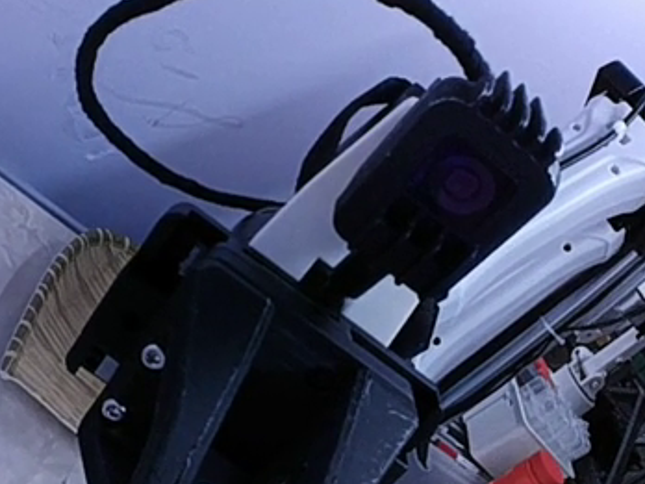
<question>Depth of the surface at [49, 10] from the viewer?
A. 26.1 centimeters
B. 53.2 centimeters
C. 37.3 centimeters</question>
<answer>B.</answer>
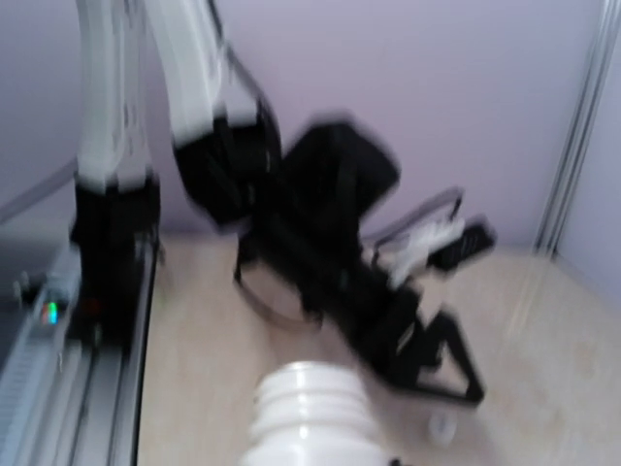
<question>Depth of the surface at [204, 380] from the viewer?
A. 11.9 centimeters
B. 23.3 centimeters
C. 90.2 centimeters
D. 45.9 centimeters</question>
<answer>D.</answer>
